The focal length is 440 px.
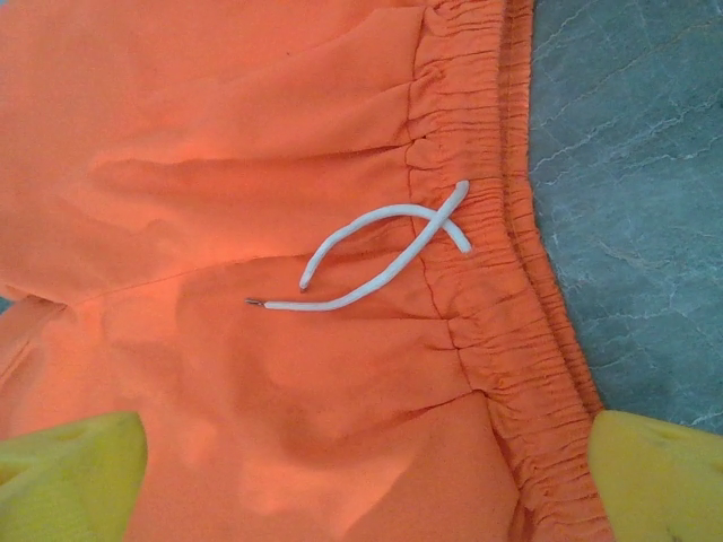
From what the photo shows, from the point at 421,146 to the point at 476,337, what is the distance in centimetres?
9.5

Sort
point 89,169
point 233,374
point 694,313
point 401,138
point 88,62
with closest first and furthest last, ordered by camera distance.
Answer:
1. point 694,313
2. point 401,138
3. point 233,374
4. point 89,169
5. point 88,62

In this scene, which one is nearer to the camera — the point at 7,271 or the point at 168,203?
the point at 168,203

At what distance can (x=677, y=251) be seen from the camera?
0.18m

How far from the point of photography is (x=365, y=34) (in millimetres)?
221

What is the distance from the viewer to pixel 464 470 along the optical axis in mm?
183

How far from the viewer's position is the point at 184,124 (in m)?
0.28

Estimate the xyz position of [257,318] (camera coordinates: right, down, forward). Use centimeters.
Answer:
(-6.4, 3.1, 26.1)

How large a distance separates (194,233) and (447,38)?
0.568 ft

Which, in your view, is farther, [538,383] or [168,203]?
[168,203]

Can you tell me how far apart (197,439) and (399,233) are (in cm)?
17.7

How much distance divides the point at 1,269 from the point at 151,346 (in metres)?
0.15

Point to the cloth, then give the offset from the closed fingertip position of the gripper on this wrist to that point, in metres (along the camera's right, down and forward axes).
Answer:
(362,487), offset (-0.002, 0.062, 0.101)

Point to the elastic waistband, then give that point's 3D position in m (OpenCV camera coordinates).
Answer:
[497, 283], at (0.059, 0.007, 0.197)

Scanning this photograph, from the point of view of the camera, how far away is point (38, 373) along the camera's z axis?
0.33m

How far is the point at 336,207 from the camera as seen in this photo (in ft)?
0.76

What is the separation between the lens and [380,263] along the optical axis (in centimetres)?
22.4

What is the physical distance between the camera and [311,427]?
0.22 meters

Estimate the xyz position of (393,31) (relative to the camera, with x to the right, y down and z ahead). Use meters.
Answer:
(0.014, -0.117, 0.217)
